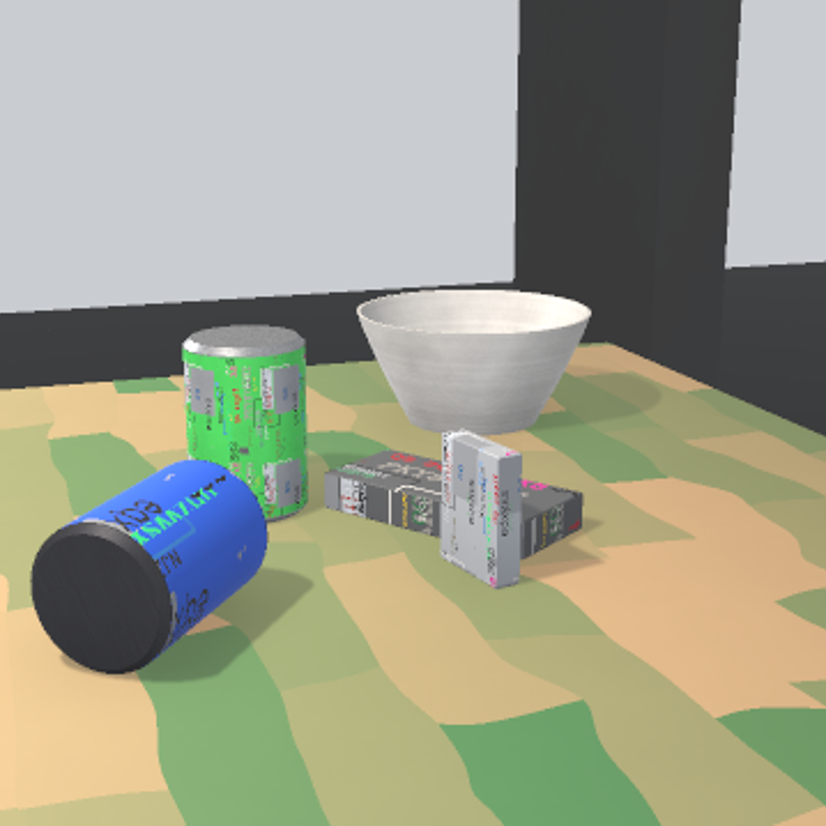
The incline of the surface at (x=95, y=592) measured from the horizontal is 90 degrees.
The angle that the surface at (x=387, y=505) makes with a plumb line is 0 degrees.
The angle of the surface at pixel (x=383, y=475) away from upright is 88 degrees.
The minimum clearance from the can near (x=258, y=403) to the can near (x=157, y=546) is 3.6 inches.
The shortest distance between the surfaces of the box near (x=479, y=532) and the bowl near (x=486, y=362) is 7.9 inches.
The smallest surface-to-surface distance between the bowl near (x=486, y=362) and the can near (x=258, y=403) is 5.2 inches.
